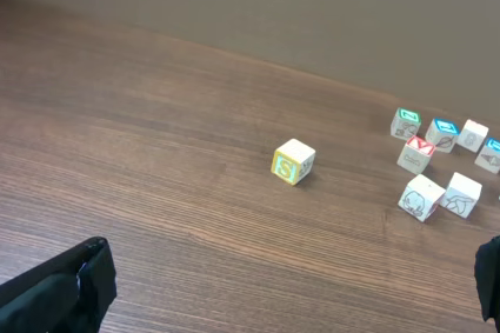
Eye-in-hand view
Which side would I find the cream cube located at (420, 198) on relative to my fingers, left or right? Right.
Determine the axial distance between the fingertips and the cream cube located at (420, 198). (Unit: cm) 23cm.
